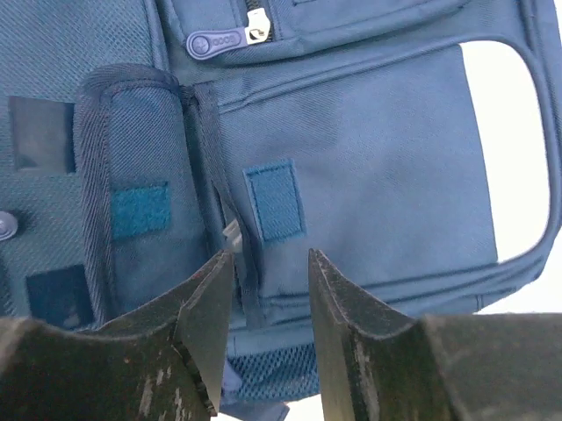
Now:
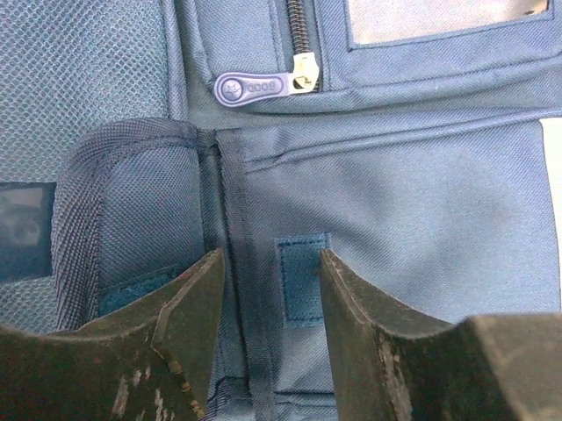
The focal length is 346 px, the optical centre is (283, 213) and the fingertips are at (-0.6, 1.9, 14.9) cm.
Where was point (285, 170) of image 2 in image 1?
[251, 110]
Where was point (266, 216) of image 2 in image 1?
[238, 149]
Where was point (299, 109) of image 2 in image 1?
[257, 58]
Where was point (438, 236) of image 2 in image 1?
[383, 150]
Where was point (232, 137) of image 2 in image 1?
[206, 88]
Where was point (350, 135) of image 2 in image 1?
[302, 74]
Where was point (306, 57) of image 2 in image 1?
[257, 12]
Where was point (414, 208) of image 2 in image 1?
[361, 128]
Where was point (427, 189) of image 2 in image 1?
[370, 112]
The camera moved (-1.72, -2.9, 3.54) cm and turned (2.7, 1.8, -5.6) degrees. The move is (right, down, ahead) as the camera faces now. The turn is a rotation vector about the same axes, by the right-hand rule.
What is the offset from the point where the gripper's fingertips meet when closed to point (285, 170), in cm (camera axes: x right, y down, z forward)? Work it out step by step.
Same point in image 1: (251, 110)
Lens distortion: small
Corrected for the turn = (251, 110) rotated by (-2.7, -1.8, 5.6) degrees = (250, 124)
Disparity in y = 124 - 170 = -46 px
Pixels from centre = 124 - 213 = -89 px
Depth = (focal length · move down - pixels from centre · move ahead) / disparity = (346 · (-2.9) - (-89) · 3.54) / (-46) = (-1003.4 - (-315.06)) / (-46) = -688.34 / (-46) = 15.0 cm
Right of the camera = (x - centre x) · depth / focal length = (285 - 283) · 15.0 / 346 = 0.1 cm
Down from the camera = (y - centre y) · depth / focal length = (170 - 213) · 15.0 / 346 = -1.9 cm
From the fingertips = (right, down, depth) - fingertips = (0.1, -1.9, 15.0) - (-0.6, 1.9, 14.9) = (0.7, -3.8, 0.1) cm
Is that point where the fingertips would close? no
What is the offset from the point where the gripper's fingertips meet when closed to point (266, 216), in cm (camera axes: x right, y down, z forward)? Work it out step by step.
Same point in image 1: (238, 149)
Lens distortion: small
Corrected for the turn = (238, 149) rotated by (-2.7, -1.8, 5.6) degrees = (233, 161)
Disparity in y = 161 - 216 = -55 px
Pixels from centre = 161 - 213 = -52 px
Depth = (focal length · move down - pixels from centre · move ahead) / disparity = (346 · (-2.9) - (-52) · 3.54) / (-55) = (-1003.4 - (-184.08)) / (-55) = -819.32 / (-55) = 14.9 cm
Right of the camera = (x - centre x) · depth / focal length = (266 - 283) · 14.9 / 346 = -0.7 cm
Down from the camera = (y - centre y) · depth / focal length = (216 - 213) · 14.9 / 346 = 0.1 cm
From the fingertips = (right, down, depth) - fingertips = (-0.7, 0.1, 14.9) - (-0.6, 1.9, 14.9) = (-0.1, -1.8, 0.0) cm
Is that point where the fingertips would close? maybe
